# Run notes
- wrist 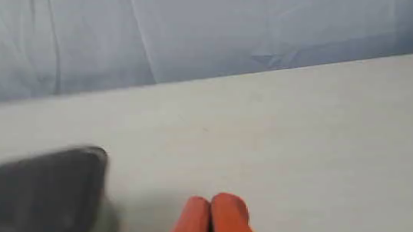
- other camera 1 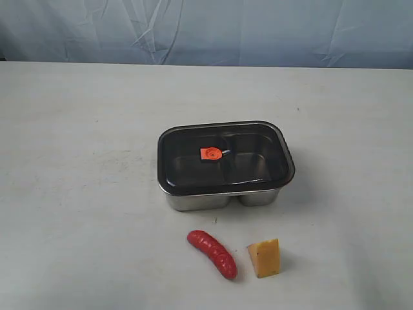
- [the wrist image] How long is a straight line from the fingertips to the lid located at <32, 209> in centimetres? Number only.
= 26.7
